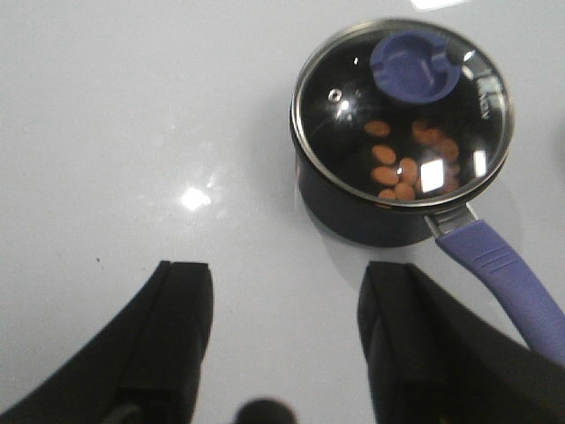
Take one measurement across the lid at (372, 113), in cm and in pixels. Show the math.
Real span ≈ 17.0 cm
Edge pixels: (292, 113), (511, 113)
Apparent span = 511 − 292 = 219 px
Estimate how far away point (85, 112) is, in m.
0.472
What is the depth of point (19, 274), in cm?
38.6
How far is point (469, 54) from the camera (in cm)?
35.9
